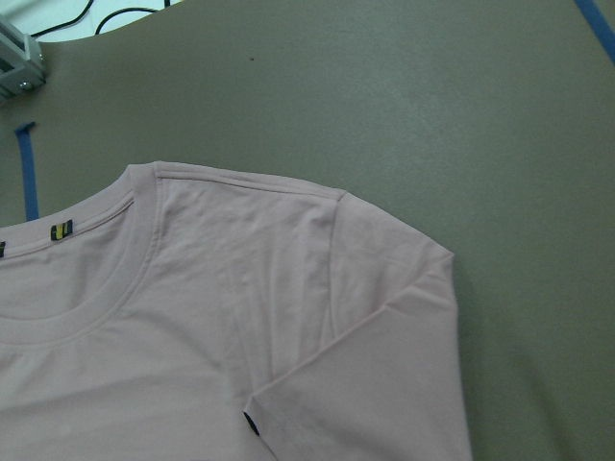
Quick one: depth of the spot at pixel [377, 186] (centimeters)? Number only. 27.7
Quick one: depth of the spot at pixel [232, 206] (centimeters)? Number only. 29.1
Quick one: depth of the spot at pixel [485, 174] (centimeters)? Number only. 26.6
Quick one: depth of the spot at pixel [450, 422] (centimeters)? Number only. 23.2
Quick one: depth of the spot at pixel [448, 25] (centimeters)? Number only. 29.9
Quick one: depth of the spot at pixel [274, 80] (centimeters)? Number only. 31.3
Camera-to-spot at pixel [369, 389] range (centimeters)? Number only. 24.4
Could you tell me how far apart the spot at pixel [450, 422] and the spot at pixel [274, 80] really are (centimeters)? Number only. 24.2
